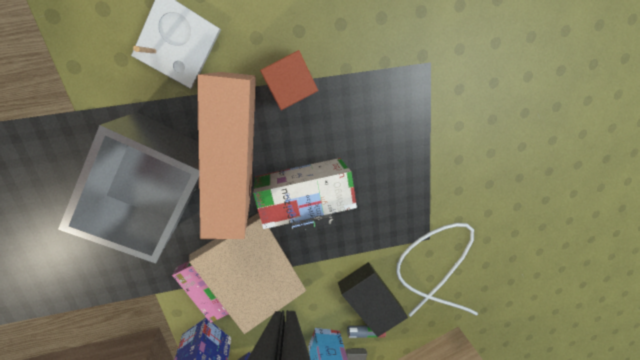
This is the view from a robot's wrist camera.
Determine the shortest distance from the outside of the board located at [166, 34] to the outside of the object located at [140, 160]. 5.7 cm
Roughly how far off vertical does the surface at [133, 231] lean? 0 degrees
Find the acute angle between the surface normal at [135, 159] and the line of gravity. 0 degrees
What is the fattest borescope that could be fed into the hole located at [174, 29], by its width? 3.3 cm
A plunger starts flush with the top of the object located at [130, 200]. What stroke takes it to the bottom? 8.1 cm
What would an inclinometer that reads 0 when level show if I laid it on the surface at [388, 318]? 0 degrees
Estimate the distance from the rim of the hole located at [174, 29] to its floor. 0.3 cm
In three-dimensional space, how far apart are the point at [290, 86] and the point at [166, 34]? 14.7 cm
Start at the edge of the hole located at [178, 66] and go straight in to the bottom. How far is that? 0.5 cm
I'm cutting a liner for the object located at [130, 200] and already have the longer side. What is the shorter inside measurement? 8.3 cm
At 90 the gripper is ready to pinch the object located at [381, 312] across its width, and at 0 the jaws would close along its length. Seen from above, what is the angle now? 57 degrees
